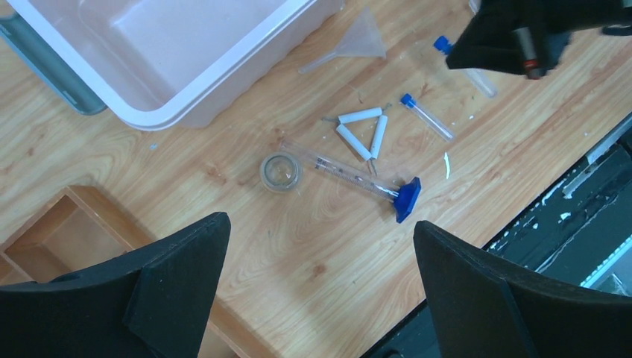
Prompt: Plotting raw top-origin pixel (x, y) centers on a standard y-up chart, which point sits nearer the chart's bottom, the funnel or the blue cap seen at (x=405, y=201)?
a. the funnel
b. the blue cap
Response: a

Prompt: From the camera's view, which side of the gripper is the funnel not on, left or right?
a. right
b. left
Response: b

